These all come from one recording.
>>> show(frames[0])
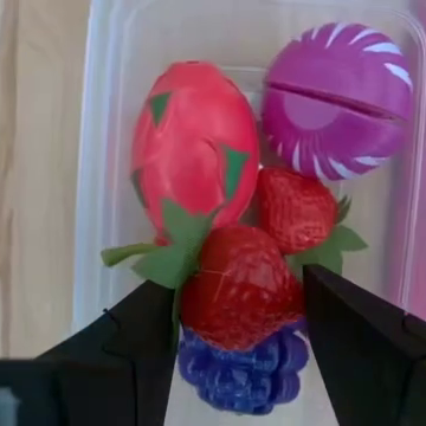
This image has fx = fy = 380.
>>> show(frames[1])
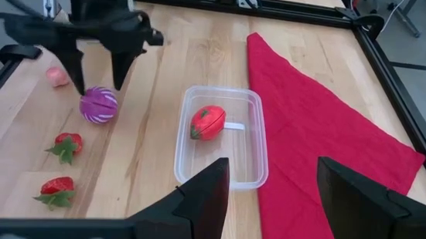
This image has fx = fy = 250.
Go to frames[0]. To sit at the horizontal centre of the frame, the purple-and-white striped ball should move left.
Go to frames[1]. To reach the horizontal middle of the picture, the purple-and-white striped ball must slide right.
